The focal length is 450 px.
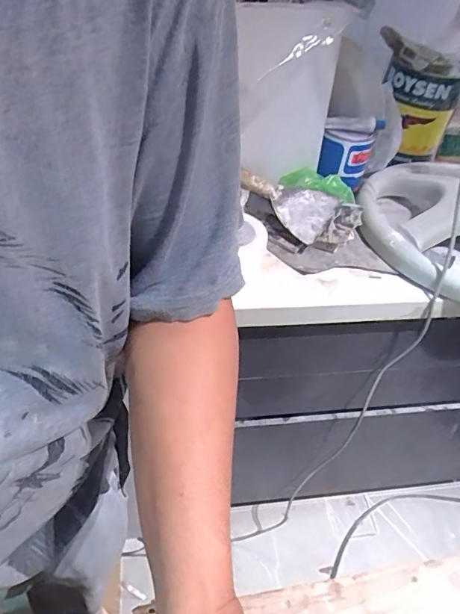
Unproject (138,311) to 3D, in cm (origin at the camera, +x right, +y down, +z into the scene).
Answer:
(-6.5, 0.3, 32.2)

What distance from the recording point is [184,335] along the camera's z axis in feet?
1.049

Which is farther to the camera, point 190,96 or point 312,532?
point 312,532

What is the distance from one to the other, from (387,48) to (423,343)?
575 millimetres

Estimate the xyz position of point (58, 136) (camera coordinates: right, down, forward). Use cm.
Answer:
(-7.5, -7.5, 19.8)

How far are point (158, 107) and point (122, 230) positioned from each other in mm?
73

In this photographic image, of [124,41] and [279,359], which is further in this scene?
[279,359]

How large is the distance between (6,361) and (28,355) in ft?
0.039

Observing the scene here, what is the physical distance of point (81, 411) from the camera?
0.321 metres

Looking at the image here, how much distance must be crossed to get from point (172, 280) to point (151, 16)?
0.540 feet

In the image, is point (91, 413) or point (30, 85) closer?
point (30, 85)

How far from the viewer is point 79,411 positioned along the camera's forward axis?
12.57 inches

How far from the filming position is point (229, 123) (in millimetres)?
284

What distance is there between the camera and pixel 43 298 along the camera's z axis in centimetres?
24.2

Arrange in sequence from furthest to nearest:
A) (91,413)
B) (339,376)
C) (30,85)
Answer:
1. (339,376)
2. (91,413)
3. (30,85)

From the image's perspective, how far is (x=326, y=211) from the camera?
77.7cm

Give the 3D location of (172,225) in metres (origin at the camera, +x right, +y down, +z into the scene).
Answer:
(-0.036, -0.051, 0.284)

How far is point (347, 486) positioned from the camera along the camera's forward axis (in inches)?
47.08

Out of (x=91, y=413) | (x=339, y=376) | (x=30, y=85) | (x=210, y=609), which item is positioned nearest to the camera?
(x=30, y=85)

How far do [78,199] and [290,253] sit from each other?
55.0cm

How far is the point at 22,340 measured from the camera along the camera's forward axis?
256mm

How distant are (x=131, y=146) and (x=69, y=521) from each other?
1.161 ft

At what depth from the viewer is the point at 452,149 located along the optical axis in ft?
3.552
